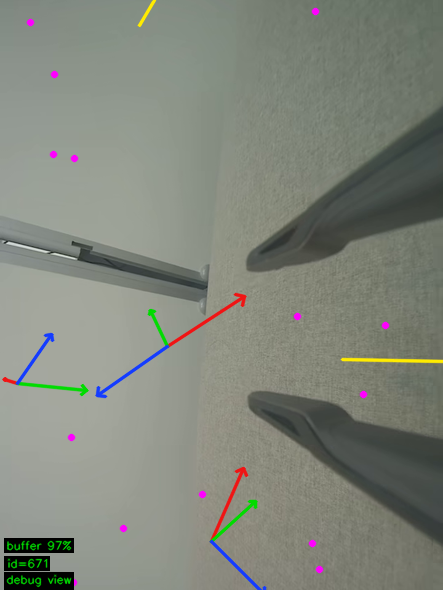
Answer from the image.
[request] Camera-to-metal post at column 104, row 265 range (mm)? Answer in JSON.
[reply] {"value_mm": 590}
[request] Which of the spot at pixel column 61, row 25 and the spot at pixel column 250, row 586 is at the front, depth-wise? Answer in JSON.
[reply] {"value": "spot at pixel column 250, row 586"}
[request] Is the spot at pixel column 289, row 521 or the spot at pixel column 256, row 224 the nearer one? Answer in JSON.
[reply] {"value": "spot at pixel column 289, row 521"}
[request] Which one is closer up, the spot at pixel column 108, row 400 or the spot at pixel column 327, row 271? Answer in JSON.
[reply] {"value": "spot at pixel column 327, row 271"}
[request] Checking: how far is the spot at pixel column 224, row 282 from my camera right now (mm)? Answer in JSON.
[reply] {"value_mm": 333}
